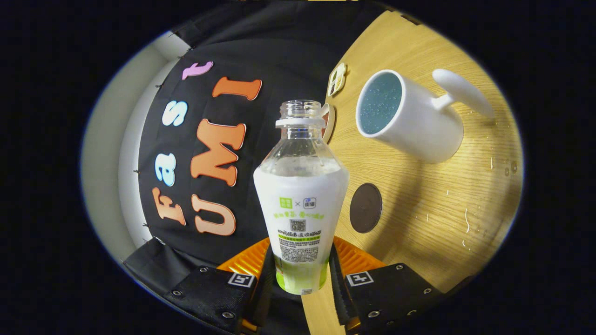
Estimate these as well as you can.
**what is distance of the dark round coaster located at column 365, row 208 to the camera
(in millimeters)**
283 millimeters

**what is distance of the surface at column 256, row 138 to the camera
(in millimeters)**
723 millimeters

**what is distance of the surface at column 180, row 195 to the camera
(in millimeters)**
703 millimeters

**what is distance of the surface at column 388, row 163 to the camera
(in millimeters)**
245 millimeters

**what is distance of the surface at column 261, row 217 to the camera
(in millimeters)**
774 millimeters

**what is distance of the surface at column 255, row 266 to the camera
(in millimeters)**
85 millimeters

